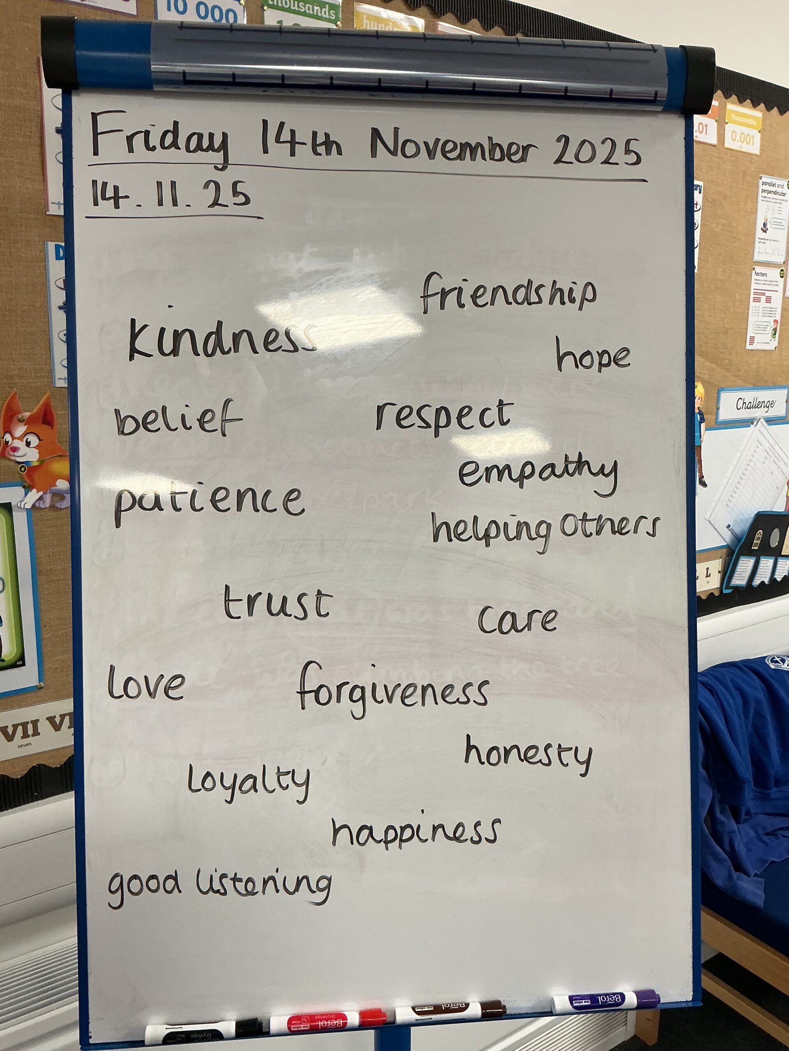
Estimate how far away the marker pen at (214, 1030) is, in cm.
93.5
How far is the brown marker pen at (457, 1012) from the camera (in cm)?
96.3
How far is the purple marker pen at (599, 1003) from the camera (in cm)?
98.1
